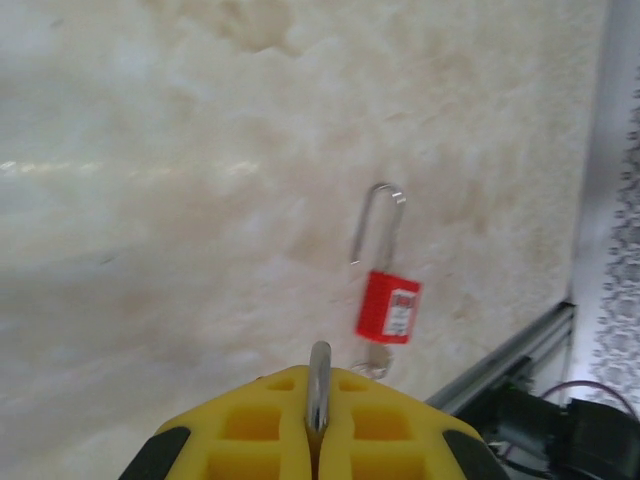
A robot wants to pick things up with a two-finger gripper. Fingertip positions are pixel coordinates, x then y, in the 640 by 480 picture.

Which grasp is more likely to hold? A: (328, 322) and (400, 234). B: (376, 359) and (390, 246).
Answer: B

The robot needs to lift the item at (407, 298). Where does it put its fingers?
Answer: [[347, 353], [412, 267]]

